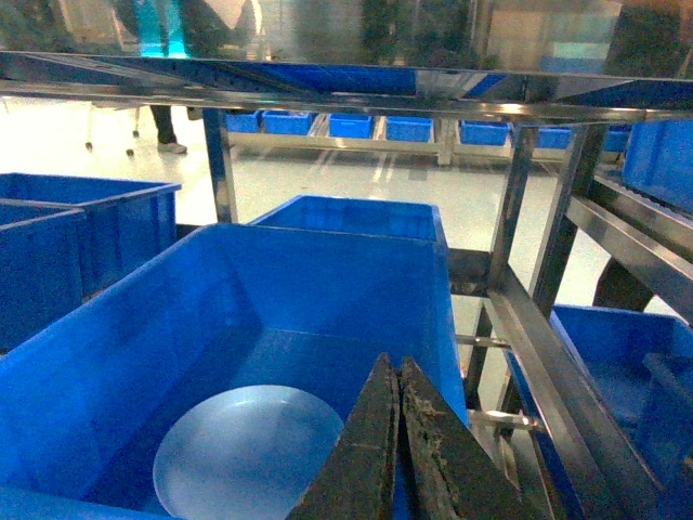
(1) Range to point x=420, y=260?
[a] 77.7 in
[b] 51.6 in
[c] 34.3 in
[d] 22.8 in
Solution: d
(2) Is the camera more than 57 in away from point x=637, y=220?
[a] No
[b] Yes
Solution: a
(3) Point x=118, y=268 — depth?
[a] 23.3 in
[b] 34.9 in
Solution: b
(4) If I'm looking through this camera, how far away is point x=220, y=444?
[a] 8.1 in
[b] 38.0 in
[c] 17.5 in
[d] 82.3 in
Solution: c
